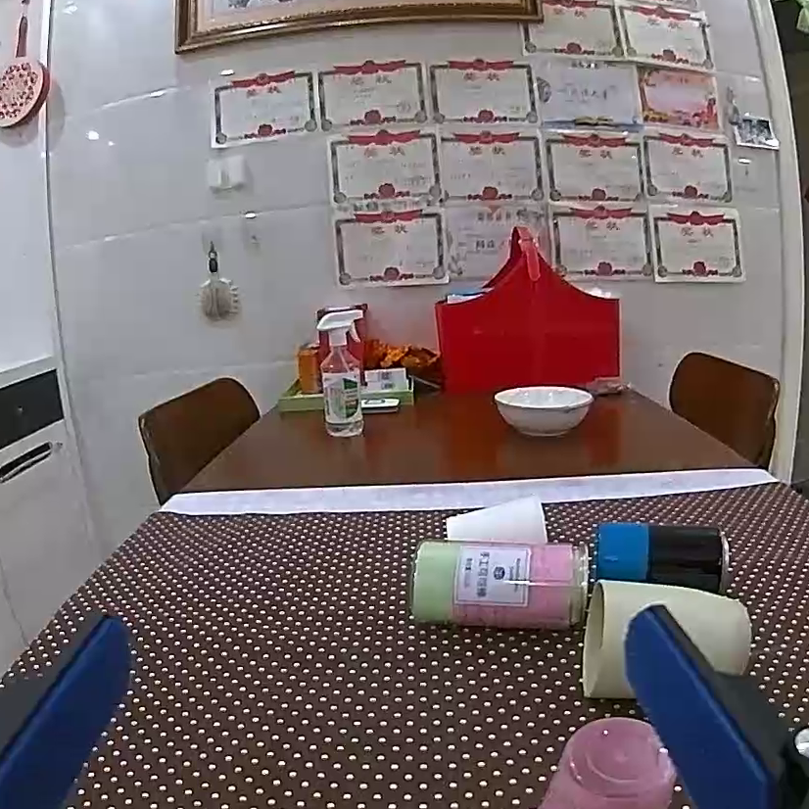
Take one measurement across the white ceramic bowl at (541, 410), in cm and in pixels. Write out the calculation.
Physical size ≈ 14.8 cm
Edge pixels: (499, 410), (588, 410)
Size in the image = 588 - 499 = 89 px
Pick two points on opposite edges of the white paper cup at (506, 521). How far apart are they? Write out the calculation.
Physical size ≈ 8.8 cm
Edge pixels: (448, 521), (545, 521)
Size in the image = 545 - 448 = 97 px
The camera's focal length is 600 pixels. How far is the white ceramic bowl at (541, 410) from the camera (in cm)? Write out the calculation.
Distance from the camera = focal length * physical size / size in the image = 600 * 14.8 / 89 = 99.8 cm
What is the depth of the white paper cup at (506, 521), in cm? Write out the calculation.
Distance from the camera = focal length * physical size / size in the image = 600 * 8.8 / 97 = 54.4 cm
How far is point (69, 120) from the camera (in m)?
1.40
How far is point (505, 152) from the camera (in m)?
1.36
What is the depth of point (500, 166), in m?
1.37
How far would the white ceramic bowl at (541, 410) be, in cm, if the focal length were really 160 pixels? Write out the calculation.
Distance from the camera = focal length * physical size / size in the image = 160 * 14.8 / 89 = 26.6 cm
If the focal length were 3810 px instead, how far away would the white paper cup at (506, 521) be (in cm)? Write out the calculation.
Distance from the camera = focal length * physical size / size in the image = 3810 * 8.8 / 97 = 345.6 cm
